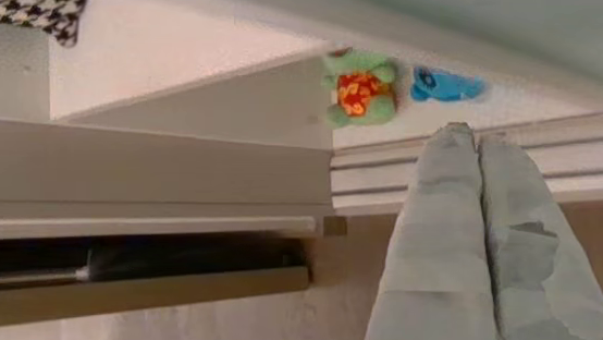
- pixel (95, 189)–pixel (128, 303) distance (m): 0.207
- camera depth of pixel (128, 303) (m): 1.013
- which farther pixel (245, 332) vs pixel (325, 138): pixel (245, 332)
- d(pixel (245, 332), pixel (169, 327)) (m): 0.257
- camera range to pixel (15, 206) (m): 0.827
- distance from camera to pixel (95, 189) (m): 0.884
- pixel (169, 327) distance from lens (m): 1.564
